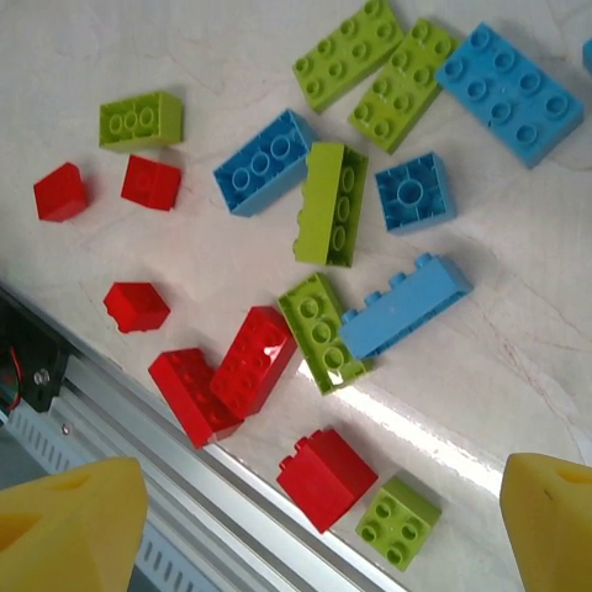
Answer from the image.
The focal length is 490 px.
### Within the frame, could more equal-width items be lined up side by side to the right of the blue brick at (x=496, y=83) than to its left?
No

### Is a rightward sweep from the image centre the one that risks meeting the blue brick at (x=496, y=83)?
Yes

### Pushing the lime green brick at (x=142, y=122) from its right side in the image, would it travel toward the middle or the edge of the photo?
The edge

